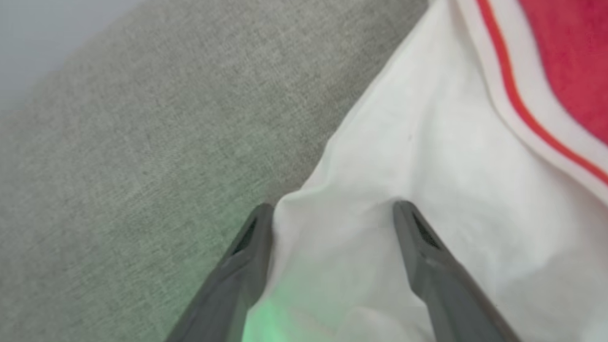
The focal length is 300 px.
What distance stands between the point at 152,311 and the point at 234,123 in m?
0.086

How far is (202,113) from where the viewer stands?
135 millimetres

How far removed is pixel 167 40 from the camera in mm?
144

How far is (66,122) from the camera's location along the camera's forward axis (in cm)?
15.2

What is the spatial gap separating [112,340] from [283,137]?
11.6 cm

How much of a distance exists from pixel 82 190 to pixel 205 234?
0.212ft

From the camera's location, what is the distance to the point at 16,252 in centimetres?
15.4

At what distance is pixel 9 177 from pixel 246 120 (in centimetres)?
12.5

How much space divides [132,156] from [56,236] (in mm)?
53

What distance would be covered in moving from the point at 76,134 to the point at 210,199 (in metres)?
0.076

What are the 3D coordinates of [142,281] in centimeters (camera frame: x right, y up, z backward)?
(-6.9, -4.7, -13.6)

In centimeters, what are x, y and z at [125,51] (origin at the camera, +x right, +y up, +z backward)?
(-8.3, 5.6, -14.8)

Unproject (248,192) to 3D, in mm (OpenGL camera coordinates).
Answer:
(-22, -9, -127)

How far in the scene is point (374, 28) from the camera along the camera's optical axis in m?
0.121

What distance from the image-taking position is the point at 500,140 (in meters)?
0.094

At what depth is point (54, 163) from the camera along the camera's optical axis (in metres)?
0.152

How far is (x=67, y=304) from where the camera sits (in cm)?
14.6

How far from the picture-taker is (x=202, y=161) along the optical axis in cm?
13.3
